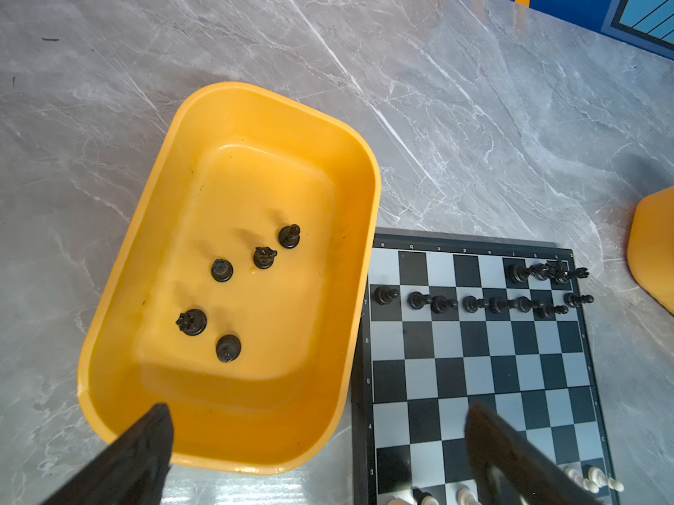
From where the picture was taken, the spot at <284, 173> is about 0.29 m away.
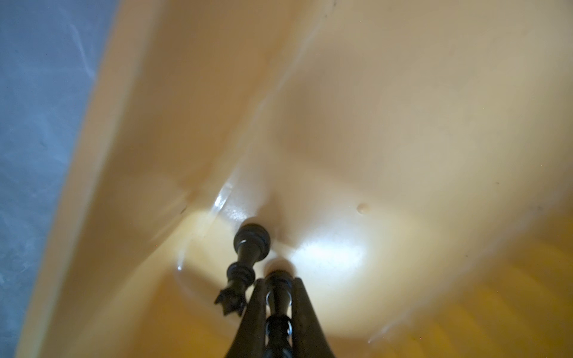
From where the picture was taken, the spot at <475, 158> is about 0.09 m away.
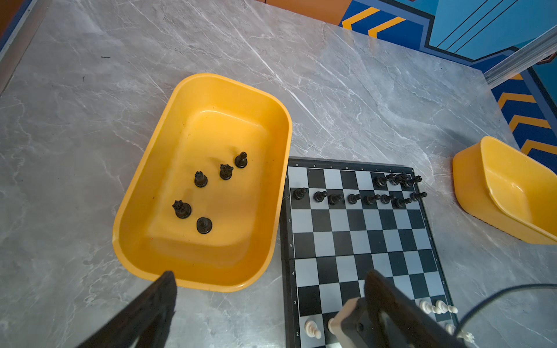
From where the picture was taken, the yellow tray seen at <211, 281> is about 0.20 m away.
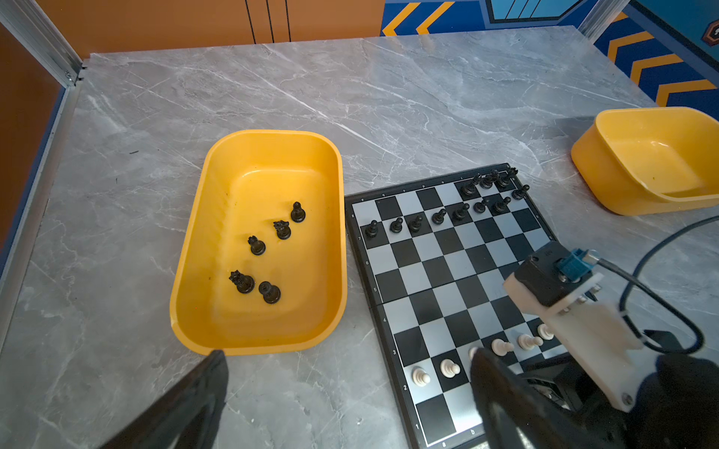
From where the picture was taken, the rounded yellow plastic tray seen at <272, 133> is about 0.33 m away.
